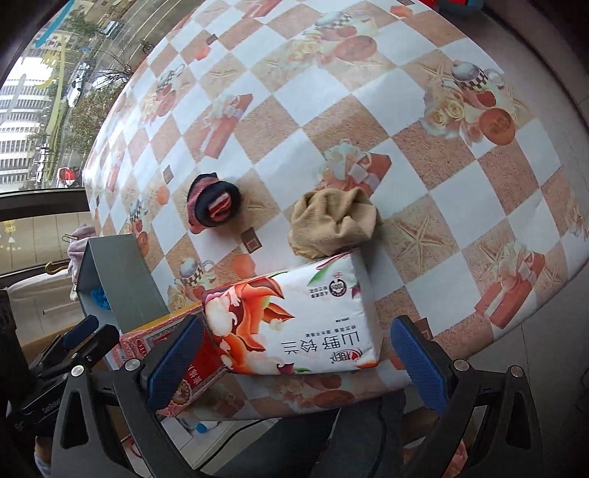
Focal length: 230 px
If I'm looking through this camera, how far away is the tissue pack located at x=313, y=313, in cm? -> Roughly 16.4 centimetres.
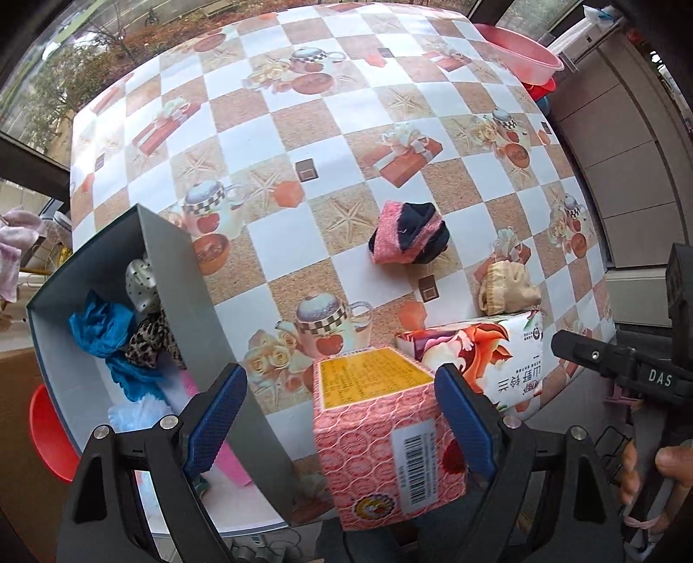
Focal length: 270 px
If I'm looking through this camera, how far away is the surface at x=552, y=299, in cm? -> Roughly 28.6 centimetres.
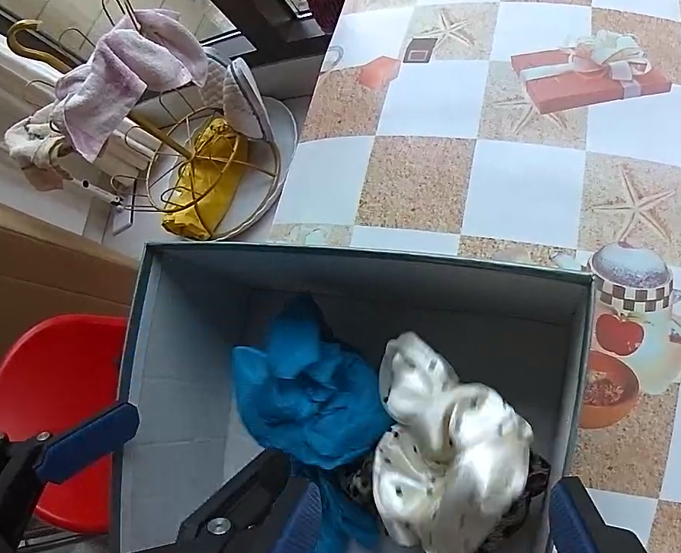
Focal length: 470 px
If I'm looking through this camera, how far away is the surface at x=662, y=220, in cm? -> Roughly 21.6 centimetres.
